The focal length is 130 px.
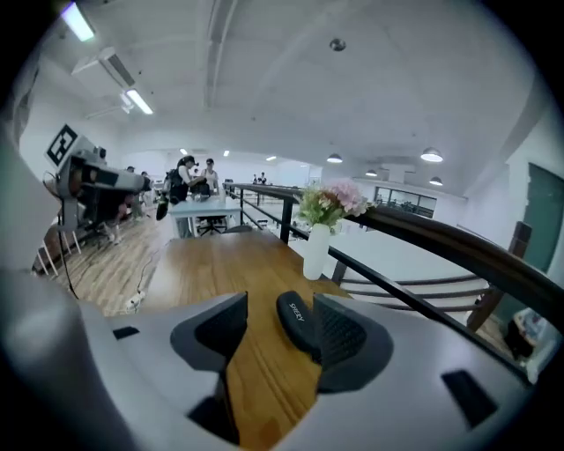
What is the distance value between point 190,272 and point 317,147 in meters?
5.75

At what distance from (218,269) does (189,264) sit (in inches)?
5.07

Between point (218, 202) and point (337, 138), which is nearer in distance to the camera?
point (218, 202)

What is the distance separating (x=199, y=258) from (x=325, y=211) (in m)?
0.51

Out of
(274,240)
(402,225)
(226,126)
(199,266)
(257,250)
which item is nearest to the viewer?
(402,225)

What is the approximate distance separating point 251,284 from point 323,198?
336 millimetres

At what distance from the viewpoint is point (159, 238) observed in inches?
78.94

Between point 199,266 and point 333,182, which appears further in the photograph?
point 199,266

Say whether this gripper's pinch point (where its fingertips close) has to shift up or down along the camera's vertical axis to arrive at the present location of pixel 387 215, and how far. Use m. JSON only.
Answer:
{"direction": "up", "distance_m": 0.090}

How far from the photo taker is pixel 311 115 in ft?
10.44

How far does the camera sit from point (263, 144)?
13.514 feet

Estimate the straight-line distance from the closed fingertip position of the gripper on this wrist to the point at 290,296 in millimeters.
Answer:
218

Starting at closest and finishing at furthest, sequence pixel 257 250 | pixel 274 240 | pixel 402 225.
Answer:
pixel 402 225 < pixel 257 250 < pixel 274 240

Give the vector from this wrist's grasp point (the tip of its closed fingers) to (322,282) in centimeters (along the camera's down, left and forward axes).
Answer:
(13.5, -15.0, 32.7)

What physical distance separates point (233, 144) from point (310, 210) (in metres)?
4.66

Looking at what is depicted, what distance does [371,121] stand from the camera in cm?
263.2

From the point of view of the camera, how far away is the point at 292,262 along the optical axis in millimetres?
547

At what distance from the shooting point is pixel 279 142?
13.781ft

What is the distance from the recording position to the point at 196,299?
0.31m

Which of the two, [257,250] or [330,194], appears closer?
[330,194]

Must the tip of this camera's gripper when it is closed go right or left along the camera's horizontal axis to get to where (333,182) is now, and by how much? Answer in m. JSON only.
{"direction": "right", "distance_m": 0.142}

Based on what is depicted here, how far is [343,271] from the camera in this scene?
2081 mm

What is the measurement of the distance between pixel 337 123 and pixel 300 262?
15.132 ft

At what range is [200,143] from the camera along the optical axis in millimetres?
3402

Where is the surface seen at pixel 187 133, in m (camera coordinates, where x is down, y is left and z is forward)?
(-2.921, 2.885, 3.074)

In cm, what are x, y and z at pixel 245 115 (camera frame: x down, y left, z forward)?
(-340.2, 107.6, 324.8)

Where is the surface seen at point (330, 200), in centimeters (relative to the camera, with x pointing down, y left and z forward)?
(-7.4, -13.0, 33.9)
